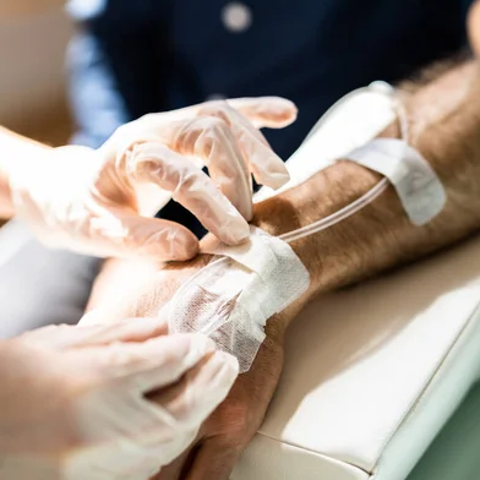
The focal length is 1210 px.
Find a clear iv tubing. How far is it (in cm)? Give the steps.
Position in the image: (363, 198)
Opposite edges: (292, 241), (407, 115)
Apparent span = sqrt((407 - 292)^2 + (241 - 115)^2) = 171 px
Physical span ≈ 10.5 cm
Depth = focal length * physical span / apparent span = 1210 * 10.5 / 171 = 74.3 cm
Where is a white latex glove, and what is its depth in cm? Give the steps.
Position in the image: (152, 176)
Opposite edges: (22, 216), (294, 118)
Apparent span = sqrt((294 - 22)^2 + (216 - 118)^2) = 289 px
Physical span ≈ 16.8 cm
Depth = focal length * physical span / apparent span = 1210 * 16.8 / 289 = 70.3 cm
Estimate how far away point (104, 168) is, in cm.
71.1
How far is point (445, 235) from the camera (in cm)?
76.6
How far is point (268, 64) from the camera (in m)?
0.985
